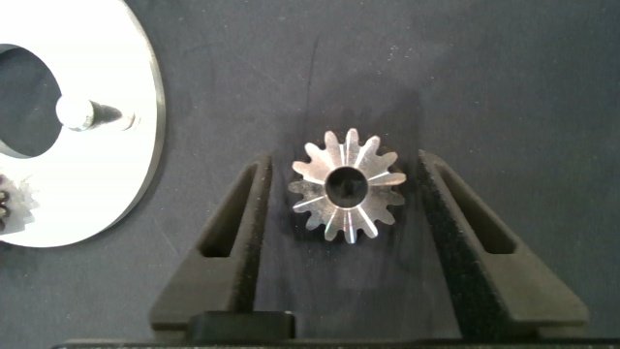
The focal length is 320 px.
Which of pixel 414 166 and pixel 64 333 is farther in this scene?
pixel 64 333

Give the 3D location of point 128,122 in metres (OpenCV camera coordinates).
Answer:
(-0.081, -0.023, 0.135)

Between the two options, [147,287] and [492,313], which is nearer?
[492,313]

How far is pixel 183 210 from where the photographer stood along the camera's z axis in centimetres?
14.8

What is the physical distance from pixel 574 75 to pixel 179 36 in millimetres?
160

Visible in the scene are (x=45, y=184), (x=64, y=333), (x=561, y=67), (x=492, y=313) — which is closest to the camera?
(x=492, y=313)

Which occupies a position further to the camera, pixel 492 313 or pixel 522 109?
pixel 522 109

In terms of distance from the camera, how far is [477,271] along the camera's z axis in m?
0.075

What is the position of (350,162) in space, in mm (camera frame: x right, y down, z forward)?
(13, -5, 114)

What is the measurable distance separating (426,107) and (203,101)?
9.5 cm

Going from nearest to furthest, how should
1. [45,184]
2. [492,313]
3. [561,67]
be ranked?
1. [492,313]
2. [561,67]
3. [45,184]

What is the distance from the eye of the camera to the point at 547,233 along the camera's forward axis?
13.0 centimetres

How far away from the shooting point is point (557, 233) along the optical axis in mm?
130

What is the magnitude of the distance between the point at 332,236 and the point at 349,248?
26 mm

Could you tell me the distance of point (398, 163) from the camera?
13.2cm

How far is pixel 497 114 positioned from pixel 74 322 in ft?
0.752

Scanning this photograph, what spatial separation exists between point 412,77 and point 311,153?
0.172 ft

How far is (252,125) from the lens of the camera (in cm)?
13.7

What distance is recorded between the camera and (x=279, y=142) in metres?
0.137

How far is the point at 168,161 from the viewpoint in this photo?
145 millimetres

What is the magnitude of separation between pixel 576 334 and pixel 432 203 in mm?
49

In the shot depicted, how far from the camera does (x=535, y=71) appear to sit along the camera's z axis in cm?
12.1

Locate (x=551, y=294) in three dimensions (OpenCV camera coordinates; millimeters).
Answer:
(51, 26, 67)
